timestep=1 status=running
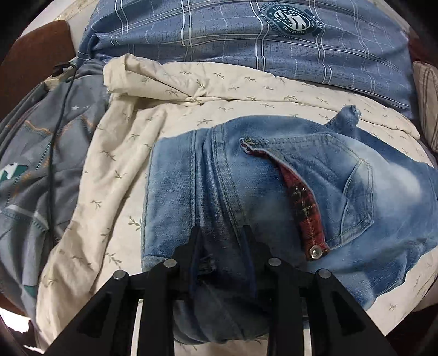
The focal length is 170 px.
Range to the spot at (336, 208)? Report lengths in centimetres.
Depth: 10.3 centimeters.
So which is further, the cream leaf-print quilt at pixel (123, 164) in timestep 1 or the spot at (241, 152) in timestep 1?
My answer is the cream leaf-print quilt at pixel (123, 164) in timestep 1.
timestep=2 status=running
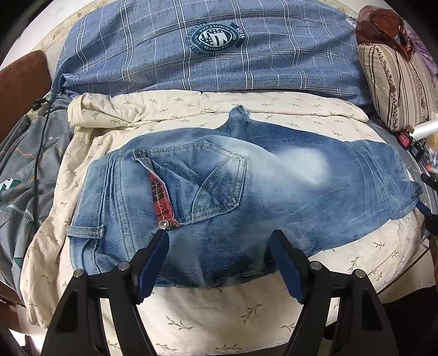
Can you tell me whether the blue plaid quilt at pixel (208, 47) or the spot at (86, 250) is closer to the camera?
The spot at (86, 250), I think.
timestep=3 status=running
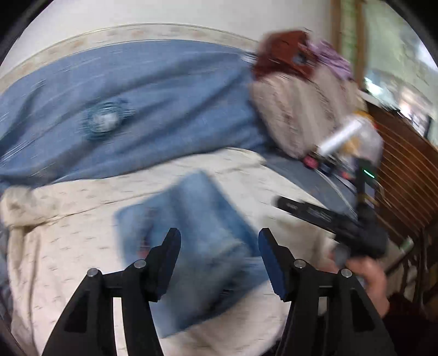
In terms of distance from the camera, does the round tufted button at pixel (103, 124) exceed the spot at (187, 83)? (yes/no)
No
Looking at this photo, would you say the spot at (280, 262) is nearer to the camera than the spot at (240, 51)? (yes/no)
Yes
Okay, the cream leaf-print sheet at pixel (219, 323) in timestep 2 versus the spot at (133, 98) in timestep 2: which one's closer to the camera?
Going with the cream leaf-print sheet at pixel (219, 323) in timestep 2.
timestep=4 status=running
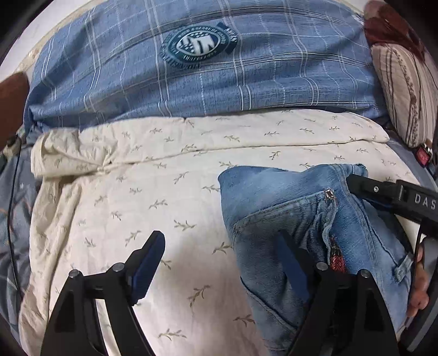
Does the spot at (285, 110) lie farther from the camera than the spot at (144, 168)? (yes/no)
Yes
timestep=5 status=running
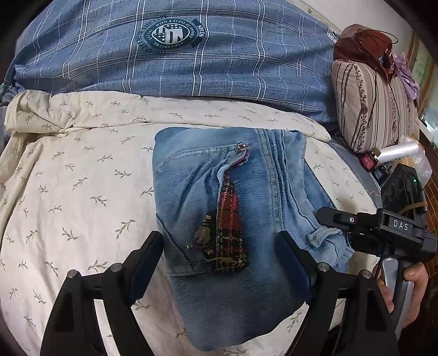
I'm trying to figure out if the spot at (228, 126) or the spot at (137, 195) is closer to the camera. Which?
The spot at (137, 195), I think.
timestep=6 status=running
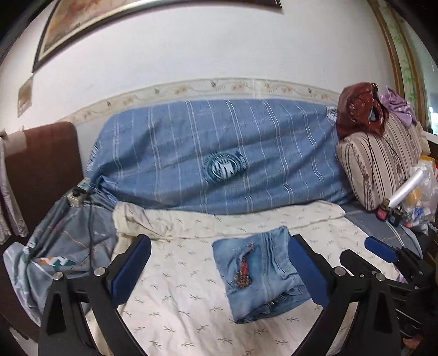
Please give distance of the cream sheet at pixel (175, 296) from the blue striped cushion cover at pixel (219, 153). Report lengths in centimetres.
47.7 centimeters
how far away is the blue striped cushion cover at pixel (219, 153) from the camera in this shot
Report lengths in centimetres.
I'd estimate 60.0 centimeters.
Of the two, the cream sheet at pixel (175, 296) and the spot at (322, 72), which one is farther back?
The spot at (322, 72) is more distant.
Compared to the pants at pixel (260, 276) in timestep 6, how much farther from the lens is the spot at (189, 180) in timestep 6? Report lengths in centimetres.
by 28.6 centimeters
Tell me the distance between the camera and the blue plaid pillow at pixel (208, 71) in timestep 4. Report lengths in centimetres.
The camera is 27.6 centimeters from the blue plaid pillow at pixel (208, 71) in timestep 4.
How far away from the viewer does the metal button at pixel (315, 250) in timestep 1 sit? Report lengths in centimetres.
Roughly 9.0 centimeters.
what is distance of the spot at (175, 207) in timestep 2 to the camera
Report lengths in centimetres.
Roughly 15.7 centimeters.
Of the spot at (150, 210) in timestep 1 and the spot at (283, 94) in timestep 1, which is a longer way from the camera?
The spot at (283, 94) in timestep 1 is farther.
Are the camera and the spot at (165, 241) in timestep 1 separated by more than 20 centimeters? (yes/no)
No
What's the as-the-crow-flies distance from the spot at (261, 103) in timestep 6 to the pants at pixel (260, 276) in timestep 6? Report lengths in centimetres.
They're about 63.4 centimeters apart.
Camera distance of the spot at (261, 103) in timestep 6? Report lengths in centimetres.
Close to 62.3 centimeters.
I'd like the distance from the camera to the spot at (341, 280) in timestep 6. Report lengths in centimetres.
It's 5.6 centimeters away.
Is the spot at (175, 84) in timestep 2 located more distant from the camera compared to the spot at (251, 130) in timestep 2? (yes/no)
Yes
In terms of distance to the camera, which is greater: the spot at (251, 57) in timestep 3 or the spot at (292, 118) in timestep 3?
The spot at (251, 57) in timestep 3 sits farther back.
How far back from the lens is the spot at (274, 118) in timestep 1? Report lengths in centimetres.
Looks like 15.2 centimeters.
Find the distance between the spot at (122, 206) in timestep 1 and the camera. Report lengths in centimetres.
Somewhere near 16.6 centimeters.
